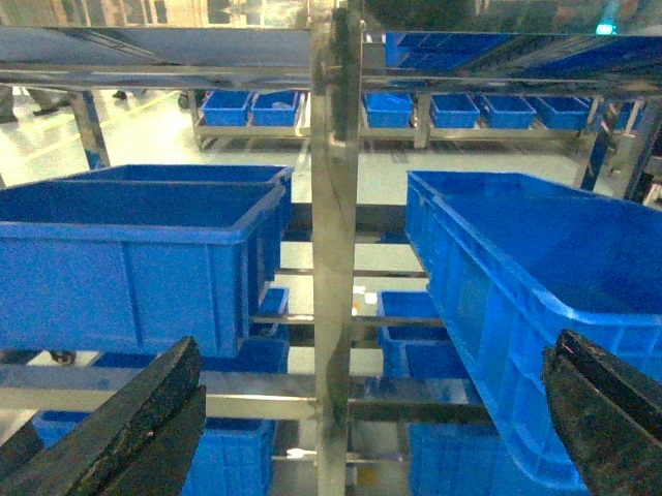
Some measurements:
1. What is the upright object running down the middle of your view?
A shiny metal post
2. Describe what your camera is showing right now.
Large blue plastic bins sit on either side of a metal rack, with more blue bins on its lower levels and in the background, and two dark gripper fingers reach in from the bottom corners.
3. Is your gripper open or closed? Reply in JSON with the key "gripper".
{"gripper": "open"}
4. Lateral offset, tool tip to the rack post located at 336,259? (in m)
Close to 0.011 meters left.
